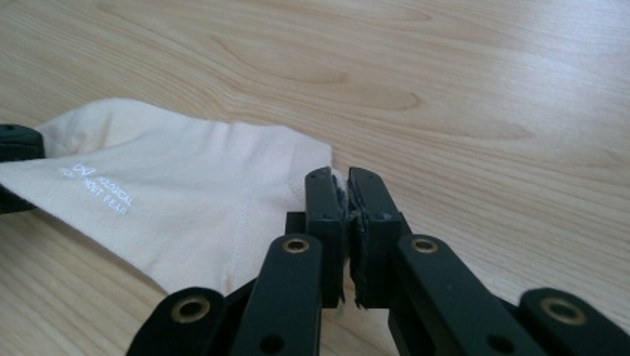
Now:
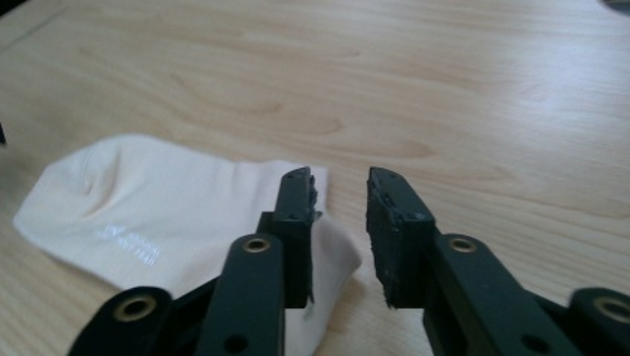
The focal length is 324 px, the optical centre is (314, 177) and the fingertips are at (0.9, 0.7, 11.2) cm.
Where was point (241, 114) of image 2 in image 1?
[300, 85]
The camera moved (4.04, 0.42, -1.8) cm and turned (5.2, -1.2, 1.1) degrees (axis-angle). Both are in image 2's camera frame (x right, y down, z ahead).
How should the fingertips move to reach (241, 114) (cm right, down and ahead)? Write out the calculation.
Match in image 1: (300, 85)
Lens distortion: small
Without the rotation = (300, 85) rotated by (-5.2, 1.2, -1.1) degrees = (306, 116)
Disparity in x = 306 - 241 = 65 px
Pixels from centre = 306 - 314 = -8 px
Depth = (focal length * move right - pixels from centre * move ahead) / disparity = (324 * 4.04 - (-8) * (-1.8)) / 65 = (1308.96 - 14.4) / 65 = 1294.56 / 65 = 19.9 cm
Right of the camera = (x - centre x) * depth / focal length = (241 - 314) * 19.9 / 324 = -4.5 cm
Down from the camera = (y - centre y) * depth / focal length = (114 - 177) * 19.9 / 324 = -3.9 cm
Offset = (right, down, depth) - fingertips = (-4.5, -3.9, 19.9) - (0.9, 0.7, 11.2) = (-5.4, -4.6, 8.7) cm
Is that point where the fingertips would close? no
